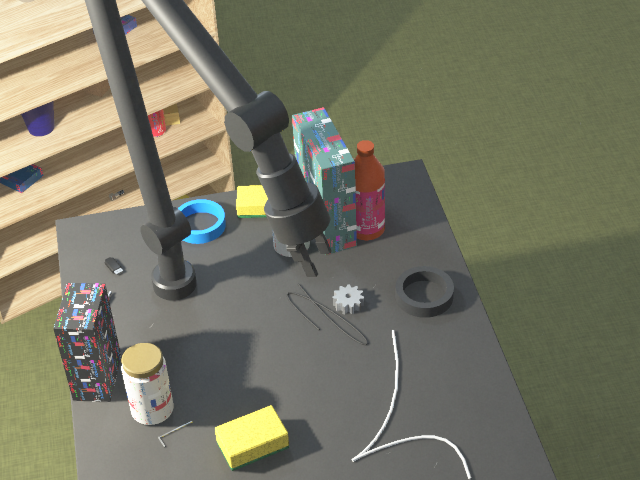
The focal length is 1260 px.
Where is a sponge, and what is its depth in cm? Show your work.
Pixel: (252, 438)
Opposite edges: (221, 450), (283, 425)
Apparent size = sqrt((283 - 221)^2 + (450 - 425)^2) = 67 px
True size: about 10.4 cm
Distance = focal length * true size / apparent size = 1260 * 10.4 / 67 = 195.6 cm
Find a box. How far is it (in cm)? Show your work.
Pixel: (88, 341)
Opposite edges: (74, 283), (100, 401)
Apparent size = sqrt((100 - 74)^2 + (401 - 283)^2) = 121 px
True size: about 20.2 cm
Distance = focal length * true size / apparent size = 1260 * 20.2 / 121 = 210.3 cm
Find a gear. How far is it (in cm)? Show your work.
Pixel: (348, 299)
Opposite edges: (333, 299), (363, 299)
Apparent size = 363 - 333 = 30 px
True size: about 5.2 cm
Distance = focal length * true size / apparent size = 1260 * 5.2 / 30 = 218.4 cm
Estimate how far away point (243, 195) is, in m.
2.355
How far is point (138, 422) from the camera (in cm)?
201.9
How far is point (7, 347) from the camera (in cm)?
313.6
